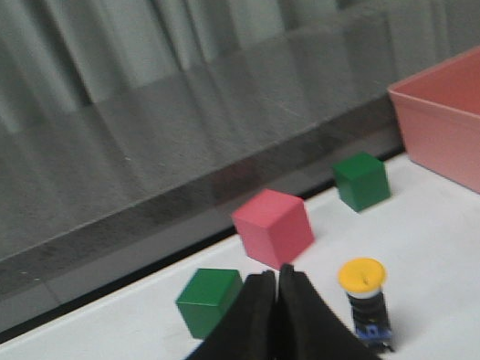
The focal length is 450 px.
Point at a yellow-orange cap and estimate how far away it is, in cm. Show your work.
Pixel: (362, 275)
Edges: (339, 283), (383, 268)
Size in pixels = √((383 - 339)² + (283 - 268)²) = 46 px
True size ≈ 3.6 cm
Distance = focal length × true size / size in pixels = 450 × 3.6 / 46 = 35.2 cm
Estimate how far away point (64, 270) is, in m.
0.52
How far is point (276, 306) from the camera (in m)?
0.11
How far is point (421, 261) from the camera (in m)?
0.45
